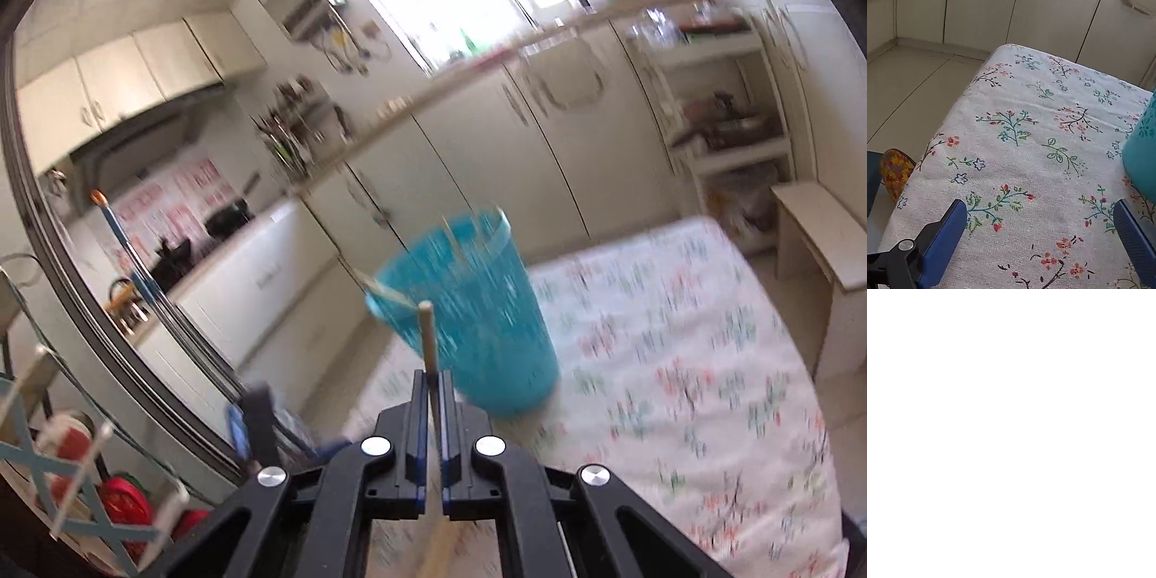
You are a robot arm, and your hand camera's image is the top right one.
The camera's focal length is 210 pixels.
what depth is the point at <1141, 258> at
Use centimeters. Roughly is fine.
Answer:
Roughly 7 centimeters
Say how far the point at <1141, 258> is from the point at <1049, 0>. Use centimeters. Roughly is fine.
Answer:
Roughly 101 centimeters
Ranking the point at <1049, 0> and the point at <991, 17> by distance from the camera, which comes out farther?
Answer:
The point at <991, 17>
